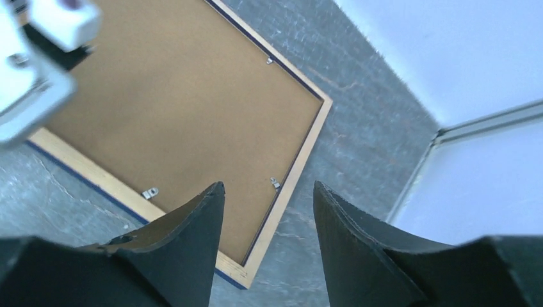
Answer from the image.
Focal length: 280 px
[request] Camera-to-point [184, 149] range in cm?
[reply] The image puts point [184, 149] at a depth of 31.5 cm.
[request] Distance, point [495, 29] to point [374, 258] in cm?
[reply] The straight-line distance between point [495, 29] and point [374, 258] is 56.6 cm.
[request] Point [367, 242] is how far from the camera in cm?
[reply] From where the picture was taken, point [367, 242] is about 6.8 cm away.
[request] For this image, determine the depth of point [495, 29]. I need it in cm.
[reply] The distance from the camera to point [495, 29] is 44.8 cm.
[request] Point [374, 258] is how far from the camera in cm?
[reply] Seen from the camera, point [374, 258] lies at a depth of 6.2 cm.
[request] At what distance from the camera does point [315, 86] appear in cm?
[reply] The camera's distance to point [315, 86] comes out to 46.9 cm.
